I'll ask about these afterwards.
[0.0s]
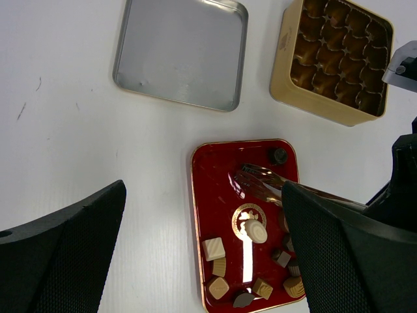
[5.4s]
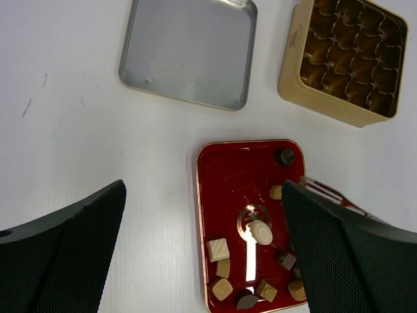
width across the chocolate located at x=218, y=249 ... 2.7cm
